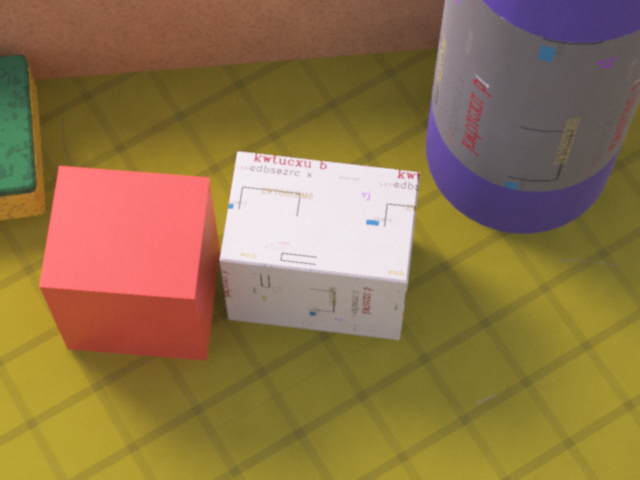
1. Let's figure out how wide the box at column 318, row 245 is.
Close to 0.067 metres.
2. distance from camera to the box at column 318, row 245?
Approximately 0.556 metres.
